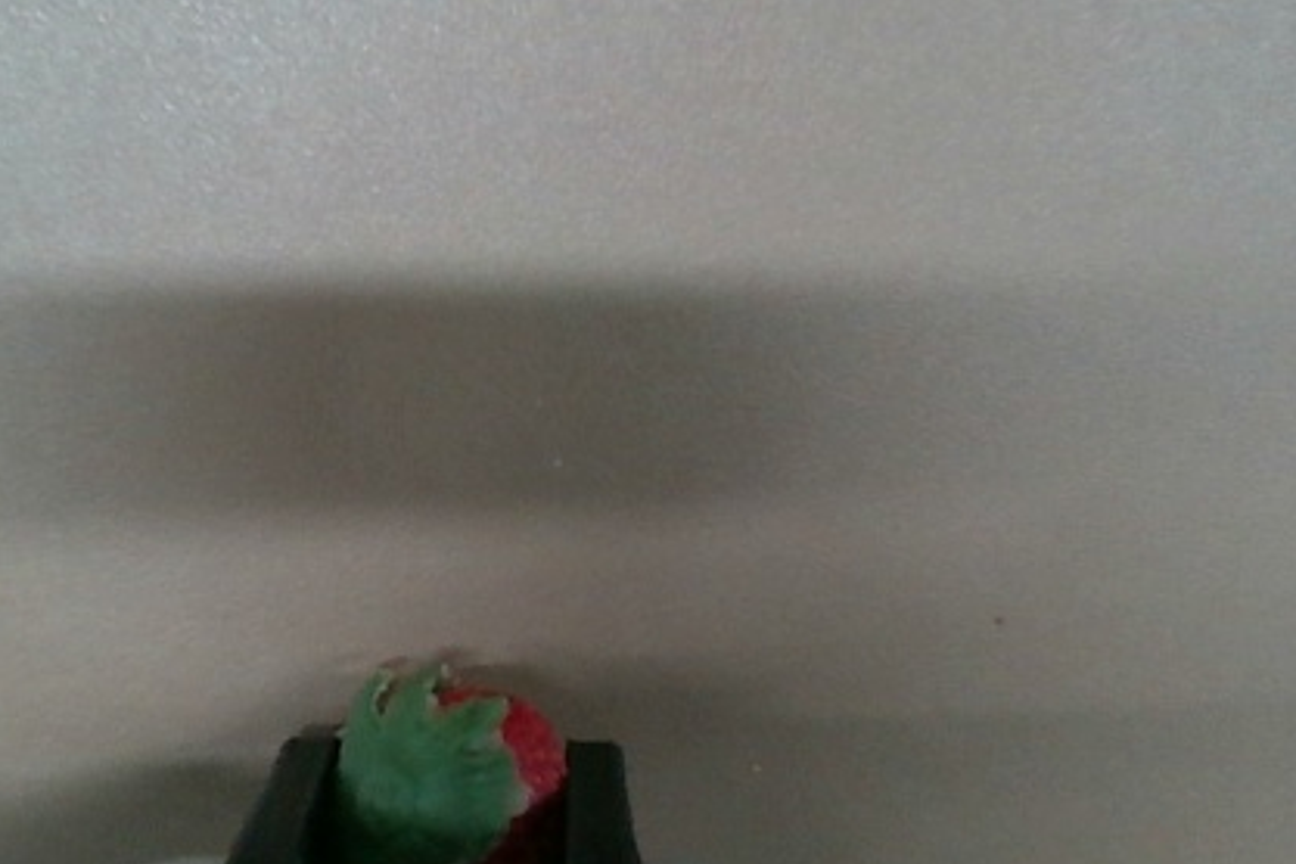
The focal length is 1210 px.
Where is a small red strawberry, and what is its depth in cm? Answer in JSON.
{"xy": [458, 846], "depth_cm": 13.8}
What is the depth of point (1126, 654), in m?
0.170
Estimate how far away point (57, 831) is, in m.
0.154
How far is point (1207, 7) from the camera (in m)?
0.156
